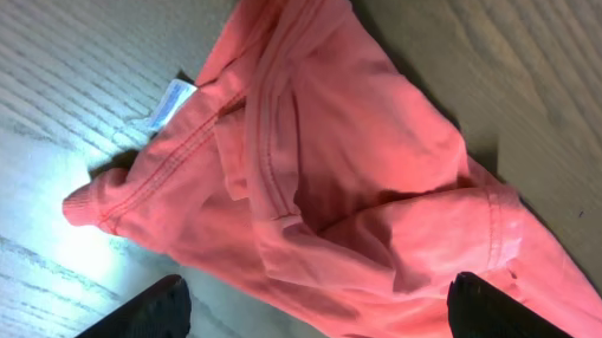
<question>Forward distance along the gripper's pointing direction, fingertips to the small white label @ (172, 101)?</question>
<answer>about 13.2cm</answer>
<question>Relative to my fingertips, how far to the side is the small white label @ (172, 101)?</question>
<answer>8.0cm left</answer>
<question>Up or down, and how much, to bring the fingers in line with the small white label @ (172, 101) in the wrist camera picture?</question>
<answer>0.8cm up</answer>
